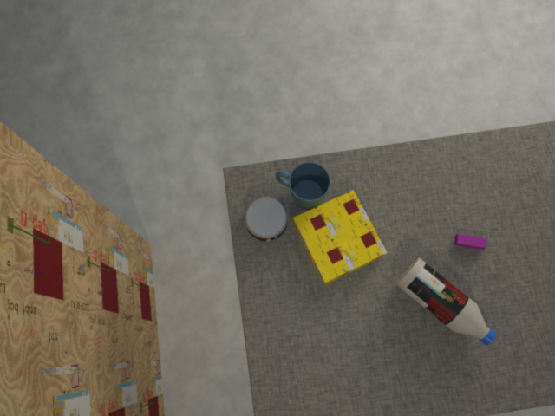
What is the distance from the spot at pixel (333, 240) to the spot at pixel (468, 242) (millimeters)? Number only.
265
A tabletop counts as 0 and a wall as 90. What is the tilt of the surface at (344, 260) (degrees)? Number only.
0
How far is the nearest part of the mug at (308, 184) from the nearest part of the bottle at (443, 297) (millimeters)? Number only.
207
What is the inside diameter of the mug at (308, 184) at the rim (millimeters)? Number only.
74
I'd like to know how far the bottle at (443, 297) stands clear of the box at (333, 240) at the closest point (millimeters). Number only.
49
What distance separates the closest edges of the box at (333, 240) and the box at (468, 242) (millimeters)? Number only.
141
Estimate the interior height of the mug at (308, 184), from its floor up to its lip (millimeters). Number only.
82
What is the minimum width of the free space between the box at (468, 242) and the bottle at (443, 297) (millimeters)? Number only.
78
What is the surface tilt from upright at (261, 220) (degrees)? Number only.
90
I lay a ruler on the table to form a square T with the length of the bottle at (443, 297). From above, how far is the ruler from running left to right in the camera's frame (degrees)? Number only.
47
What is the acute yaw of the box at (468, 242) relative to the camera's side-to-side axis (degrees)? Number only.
10
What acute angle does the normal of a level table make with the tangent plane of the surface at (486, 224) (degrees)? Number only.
90
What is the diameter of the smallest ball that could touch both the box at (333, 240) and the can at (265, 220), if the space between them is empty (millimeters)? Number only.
9
